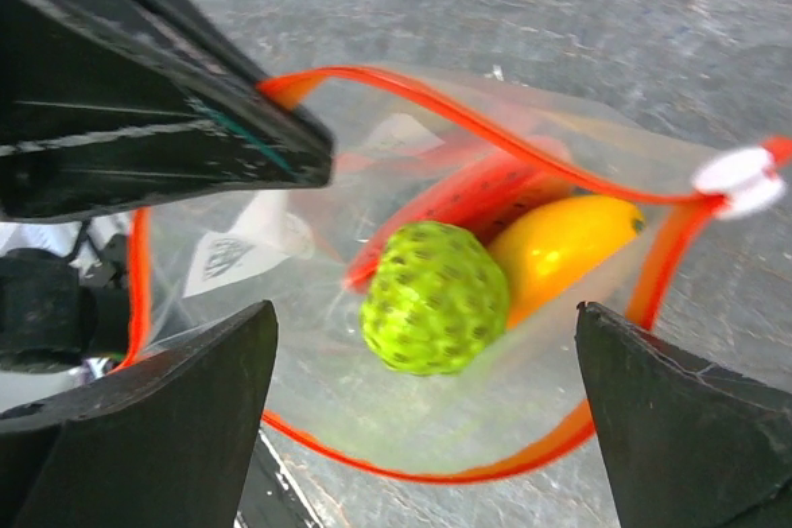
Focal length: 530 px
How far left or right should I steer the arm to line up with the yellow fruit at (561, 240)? right by 6.7 cm
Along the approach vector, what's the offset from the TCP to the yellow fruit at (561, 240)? 8.7 cm
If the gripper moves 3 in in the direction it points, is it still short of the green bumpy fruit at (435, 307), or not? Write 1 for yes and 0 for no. 0
